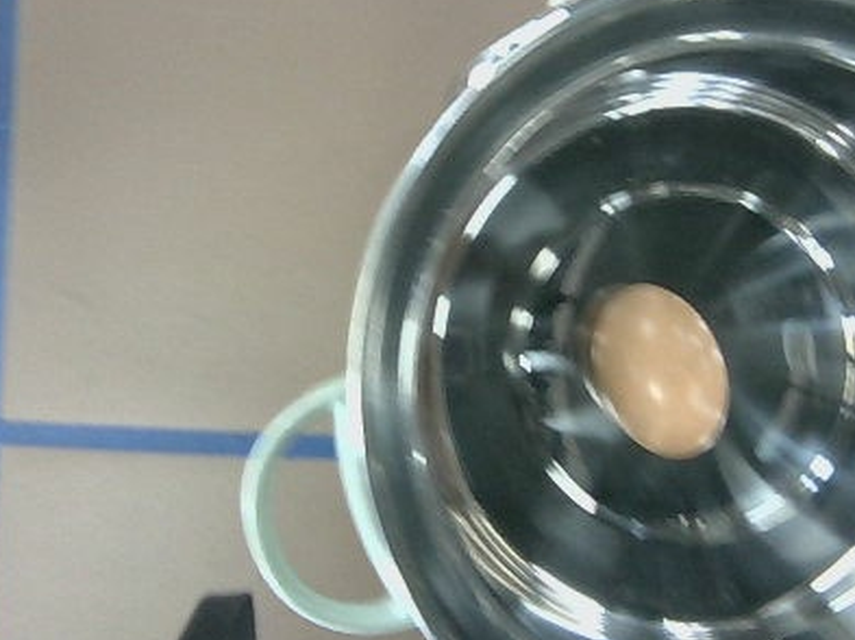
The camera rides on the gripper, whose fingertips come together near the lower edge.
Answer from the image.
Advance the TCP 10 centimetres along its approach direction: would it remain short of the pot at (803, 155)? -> Yes
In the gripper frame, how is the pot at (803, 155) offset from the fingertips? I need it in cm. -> right 11.0; up 7.0; forward 22.6
